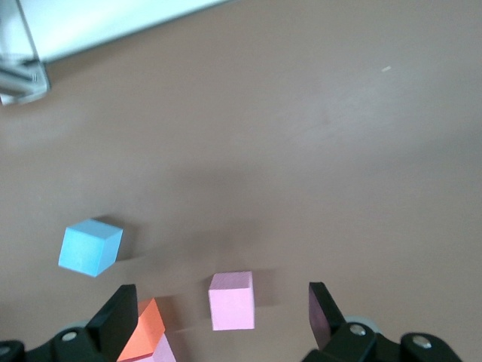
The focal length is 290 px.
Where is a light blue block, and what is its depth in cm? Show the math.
Position in the image: (90, 247)
Edge pixels: (63, 239), (116, 255)
Size in pixels = sqrt((116 - 63)**2 + (255 - 239)**2) = 55 px
Actual size ~ 8.3 cm
Depth = focal length * actual size / size in pixels = 290 * 8.3 / 55 = 43.8 cm
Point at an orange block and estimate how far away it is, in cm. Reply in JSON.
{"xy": [143, 329], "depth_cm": 43.4}
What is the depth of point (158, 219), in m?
0.475
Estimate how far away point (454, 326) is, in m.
0.465
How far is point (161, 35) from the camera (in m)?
0.444
